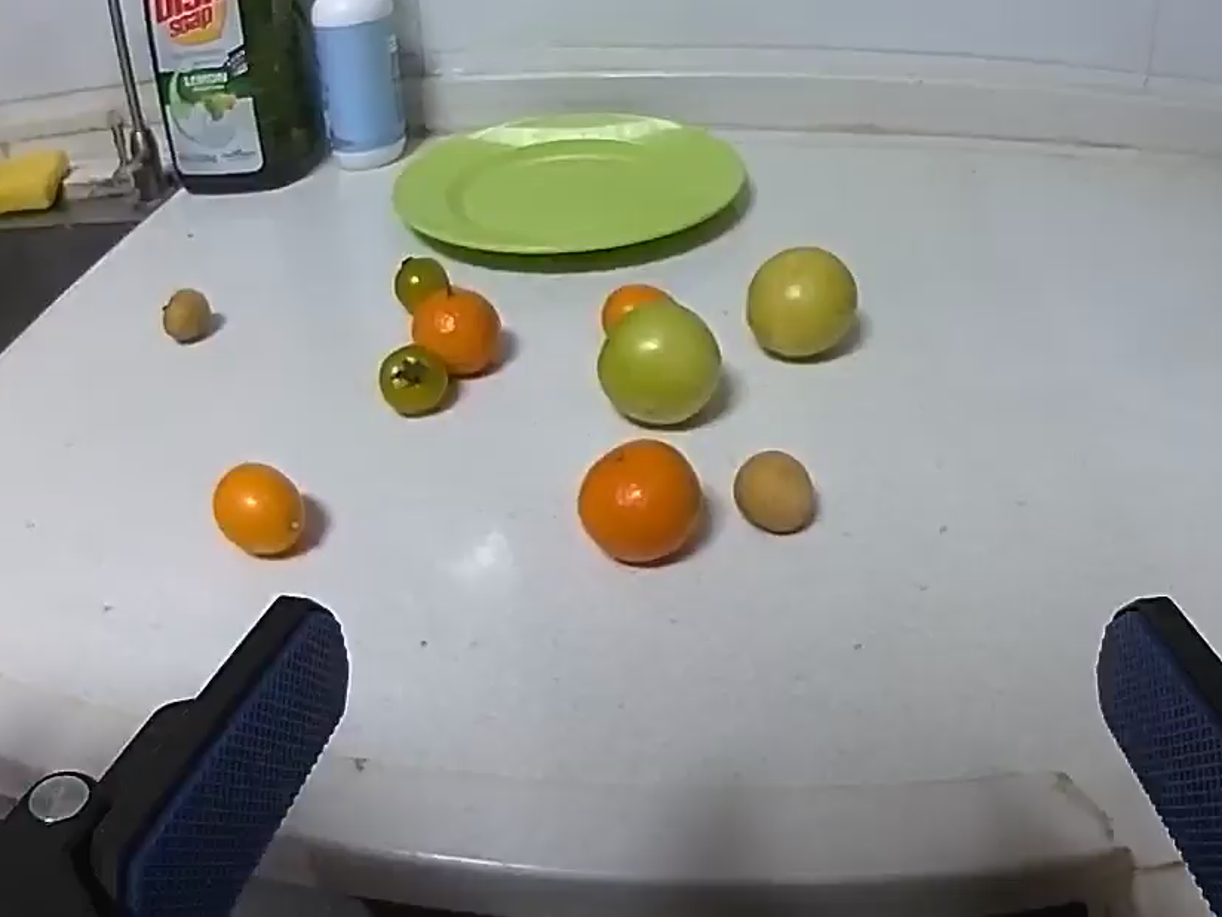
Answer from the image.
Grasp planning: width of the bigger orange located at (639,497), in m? It's about 0.041 m across.
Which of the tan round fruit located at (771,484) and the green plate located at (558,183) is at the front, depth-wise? I'd say the tan round fruit.
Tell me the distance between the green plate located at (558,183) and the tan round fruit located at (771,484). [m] Somewhere around 0.335 m.
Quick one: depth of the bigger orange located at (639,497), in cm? Maybe 29.7 cm.
